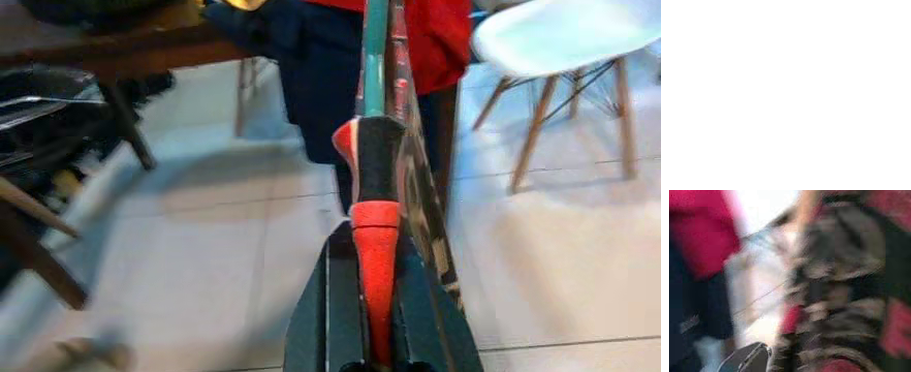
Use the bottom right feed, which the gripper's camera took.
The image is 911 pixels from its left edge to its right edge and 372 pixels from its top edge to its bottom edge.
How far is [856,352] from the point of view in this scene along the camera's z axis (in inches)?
15.26

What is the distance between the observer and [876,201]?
0.888ft

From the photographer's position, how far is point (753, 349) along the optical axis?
0.10 meters

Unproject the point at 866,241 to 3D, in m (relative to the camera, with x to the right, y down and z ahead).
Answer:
(0.071, -0.037, 0.299)

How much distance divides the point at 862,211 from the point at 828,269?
2.97 inches

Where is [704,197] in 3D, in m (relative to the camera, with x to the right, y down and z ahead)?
(-0.109, -0.107, 0.450)

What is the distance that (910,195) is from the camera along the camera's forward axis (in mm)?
242

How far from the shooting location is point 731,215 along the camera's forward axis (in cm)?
49.5

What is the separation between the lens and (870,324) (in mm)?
345

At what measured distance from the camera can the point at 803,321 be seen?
395 mm

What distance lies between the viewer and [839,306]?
359 mm

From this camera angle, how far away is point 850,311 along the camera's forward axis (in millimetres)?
354

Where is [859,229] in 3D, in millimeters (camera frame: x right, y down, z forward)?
(65, -48, 298)

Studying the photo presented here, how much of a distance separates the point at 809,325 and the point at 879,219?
6.60 inches
